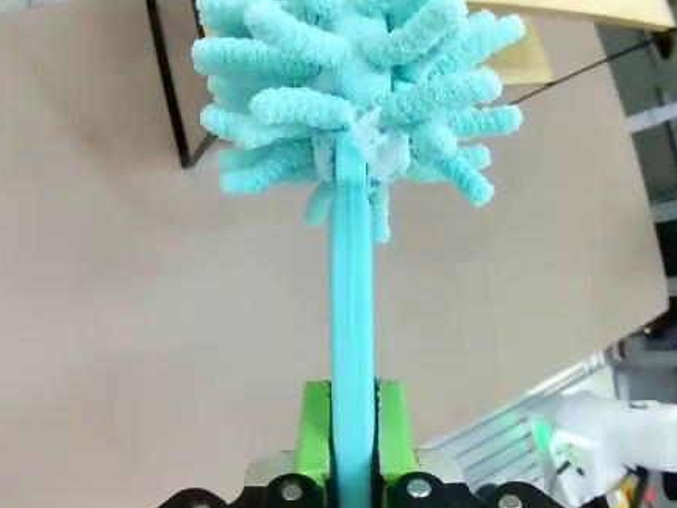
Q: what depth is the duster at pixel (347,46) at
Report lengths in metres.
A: 0.12
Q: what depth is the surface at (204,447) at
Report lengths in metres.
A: 0.55
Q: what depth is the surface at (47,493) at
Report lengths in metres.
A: 0.48
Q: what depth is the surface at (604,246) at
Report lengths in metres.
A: 0.86
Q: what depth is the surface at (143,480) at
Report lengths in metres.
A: 0.52
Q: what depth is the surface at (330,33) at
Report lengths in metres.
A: 0.12
